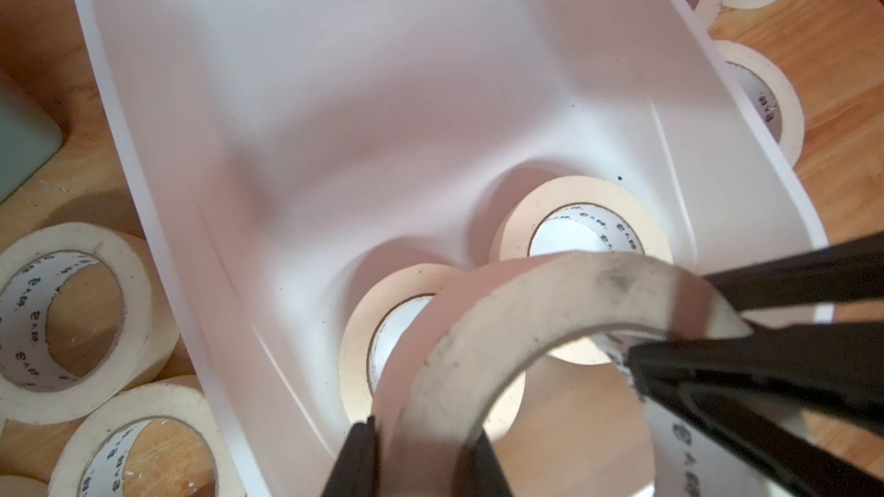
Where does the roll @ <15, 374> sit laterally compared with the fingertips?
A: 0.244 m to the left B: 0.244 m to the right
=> A
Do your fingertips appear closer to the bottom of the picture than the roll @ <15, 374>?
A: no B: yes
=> B
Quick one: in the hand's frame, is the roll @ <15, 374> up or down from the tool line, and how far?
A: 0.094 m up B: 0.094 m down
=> B
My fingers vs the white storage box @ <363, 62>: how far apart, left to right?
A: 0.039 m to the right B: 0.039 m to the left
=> B
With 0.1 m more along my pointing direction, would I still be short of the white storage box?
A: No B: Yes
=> B
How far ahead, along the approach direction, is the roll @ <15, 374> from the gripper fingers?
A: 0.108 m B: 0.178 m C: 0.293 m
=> A
